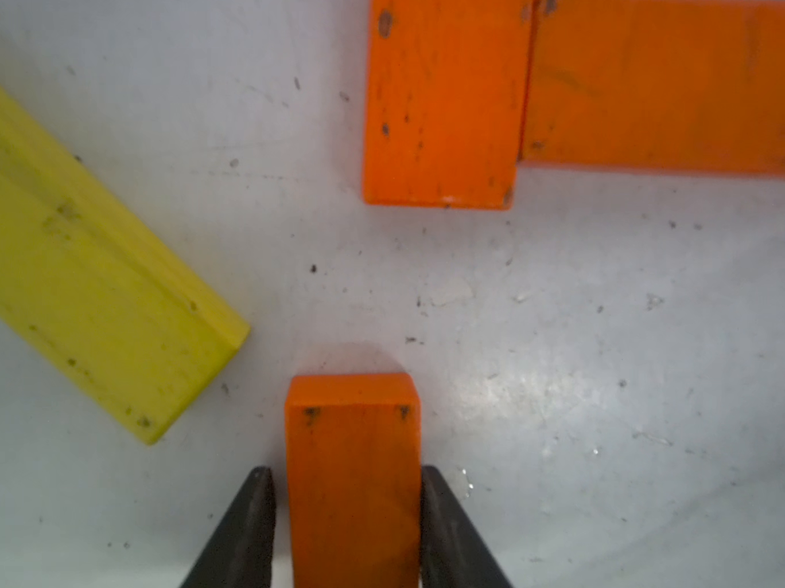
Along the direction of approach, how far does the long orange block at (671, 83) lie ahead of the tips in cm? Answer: The long orange block at (671, 83) is 1.3cm ahead.
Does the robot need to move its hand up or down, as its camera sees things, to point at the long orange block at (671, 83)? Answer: Up, as the camera sees it.
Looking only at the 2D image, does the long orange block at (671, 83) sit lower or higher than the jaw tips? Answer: In the 2D image, the long orange block at (671, 83) appears higher than the jaw tips.
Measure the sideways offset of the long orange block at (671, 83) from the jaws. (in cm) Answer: Approximately 6.0cm to the right.
